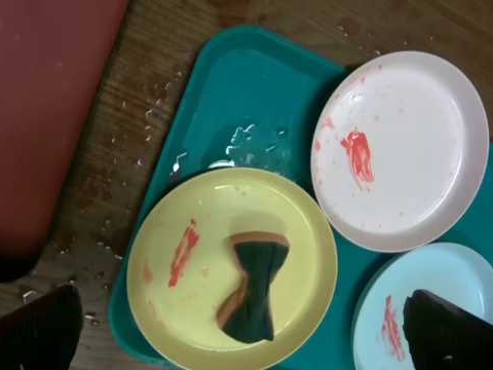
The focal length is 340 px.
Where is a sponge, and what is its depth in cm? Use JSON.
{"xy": [260, 248], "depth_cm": 28.5}
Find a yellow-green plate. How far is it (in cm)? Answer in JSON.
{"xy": [235, 200], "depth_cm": 30.3}
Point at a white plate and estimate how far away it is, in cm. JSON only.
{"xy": [394, 188], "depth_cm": 33.5}
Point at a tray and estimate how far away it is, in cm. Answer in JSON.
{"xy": [262, 83], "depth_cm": 30.1}
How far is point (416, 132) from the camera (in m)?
0.330
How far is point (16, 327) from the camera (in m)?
0.069
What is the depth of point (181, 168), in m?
0.291
